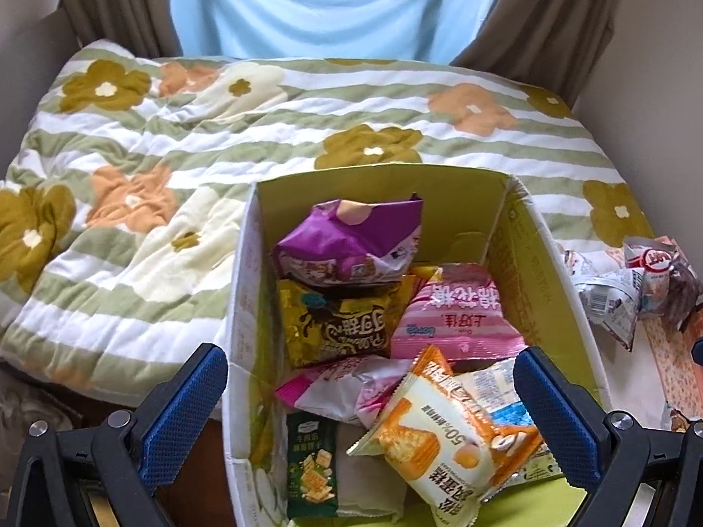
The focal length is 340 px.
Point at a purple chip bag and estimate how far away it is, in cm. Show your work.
Pixel: (350, 245)
Edge pixels: (346, 200), (351, 285)
Span in pixels = √((351 - 346)² + (285 - 200)²) = 85 px
Real span ≈ 6.5 cm
Depth = focal length · real span / span in pixels = 340 · 6.5 / 85 = 26.0 cm
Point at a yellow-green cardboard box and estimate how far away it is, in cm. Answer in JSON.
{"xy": [555, 278], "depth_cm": 25.7}
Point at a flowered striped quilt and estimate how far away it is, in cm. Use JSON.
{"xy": [152, 156], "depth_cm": 70.8}
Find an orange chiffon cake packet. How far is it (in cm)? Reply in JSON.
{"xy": [444, 443], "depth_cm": 18.4}
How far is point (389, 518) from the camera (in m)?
0.216
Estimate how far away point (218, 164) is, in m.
0.719
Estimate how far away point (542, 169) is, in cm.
84.8
